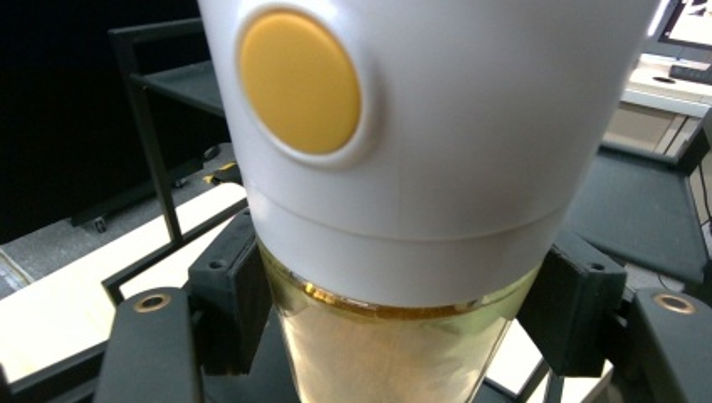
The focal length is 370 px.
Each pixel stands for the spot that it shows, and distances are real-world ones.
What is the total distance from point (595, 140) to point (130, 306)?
0.080 meters

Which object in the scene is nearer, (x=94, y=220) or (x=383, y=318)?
(x=383, y=318)

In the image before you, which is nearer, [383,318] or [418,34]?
[418,34]

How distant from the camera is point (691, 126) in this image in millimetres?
1264

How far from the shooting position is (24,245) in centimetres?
146.6

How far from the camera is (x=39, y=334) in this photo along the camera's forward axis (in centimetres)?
45.6

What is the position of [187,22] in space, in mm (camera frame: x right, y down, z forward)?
(-178, -190, 385)

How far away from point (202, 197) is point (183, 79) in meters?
0.404

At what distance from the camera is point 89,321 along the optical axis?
478 mm

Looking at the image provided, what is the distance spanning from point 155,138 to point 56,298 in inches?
13.98

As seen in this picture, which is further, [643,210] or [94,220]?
[94,220]

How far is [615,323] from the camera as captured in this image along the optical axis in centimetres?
7.0

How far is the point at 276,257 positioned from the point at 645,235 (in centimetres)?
22.7

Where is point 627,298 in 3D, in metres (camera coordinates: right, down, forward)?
(0.055, 0.020, 0.074)

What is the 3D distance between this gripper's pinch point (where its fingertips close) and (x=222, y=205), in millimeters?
649

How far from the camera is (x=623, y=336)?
69 mm

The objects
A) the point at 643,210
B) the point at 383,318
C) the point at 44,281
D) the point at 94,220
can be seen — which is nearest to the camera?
the point at 383,318

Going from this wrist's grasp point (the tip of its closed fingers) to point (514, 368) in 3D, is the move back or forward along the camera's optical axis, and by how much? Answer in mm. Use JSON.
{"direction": "forward", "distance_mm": 355}

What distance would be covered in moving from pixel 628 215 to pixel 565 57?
0.232 meters

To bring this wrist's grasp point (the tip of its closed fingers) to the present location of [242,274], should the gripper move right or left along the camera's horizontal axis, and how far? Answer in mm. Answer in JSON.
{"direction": "left", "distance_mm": 31}

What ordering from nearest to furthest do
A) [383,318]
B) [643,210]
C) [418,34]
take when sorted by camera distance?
[418,34], [383,318], [643,210]

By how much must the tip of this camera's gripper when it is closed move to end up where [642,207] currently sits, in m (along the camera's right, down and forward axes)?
(0.172, -0.003, 0.116)

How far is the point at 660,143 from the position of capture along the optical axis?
1338mm

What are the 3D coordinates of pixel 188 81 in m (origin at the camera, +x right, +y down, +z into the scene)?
(-0.163, -0.118, 0.356)

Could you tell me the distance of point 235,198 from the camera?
723 millimetres

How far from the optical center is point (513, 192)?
4.9cm

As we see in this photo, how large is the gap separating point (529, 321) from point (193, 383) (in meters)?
0.074
